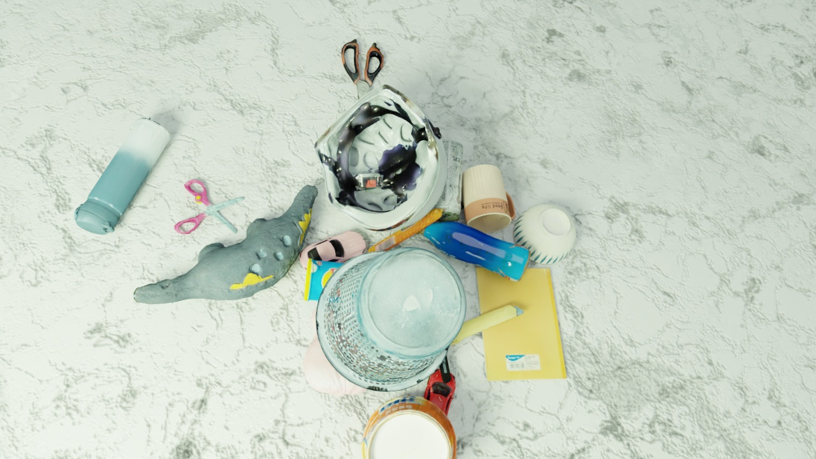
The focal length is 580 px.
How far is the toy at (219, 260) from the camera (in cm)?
98.1
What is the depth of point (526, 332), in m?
1.041
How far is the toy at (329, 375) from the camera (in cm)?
95.9
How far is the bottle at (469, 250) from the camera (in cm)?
105.9
